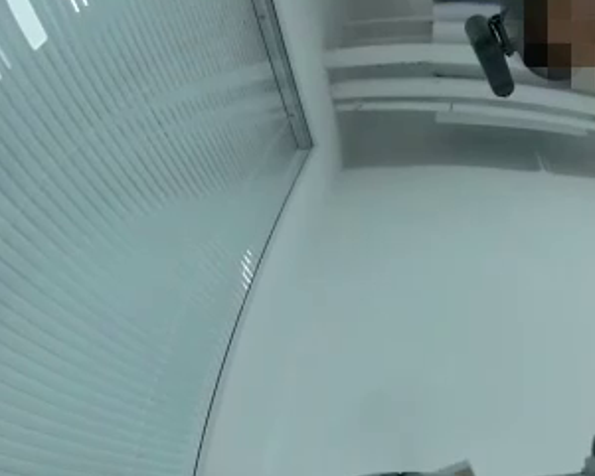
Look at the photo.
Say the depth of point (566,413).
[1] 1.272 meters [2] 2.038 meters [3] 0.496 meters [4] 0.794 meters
[3] 0.496 meters
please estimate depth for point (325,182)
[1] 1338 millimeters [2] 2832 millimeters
[1] 1338 millimeters
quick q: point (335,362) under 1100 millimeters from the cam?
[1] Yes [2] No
[1] Yes
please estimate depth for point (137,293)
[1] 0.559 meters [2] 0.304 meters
[1] 0.559 meters
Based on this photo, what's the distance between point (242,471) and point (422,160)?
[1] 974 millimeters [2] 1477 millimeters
[2] 1477 millimeters
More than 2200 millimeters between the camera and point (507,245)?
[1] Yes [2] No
[2] No
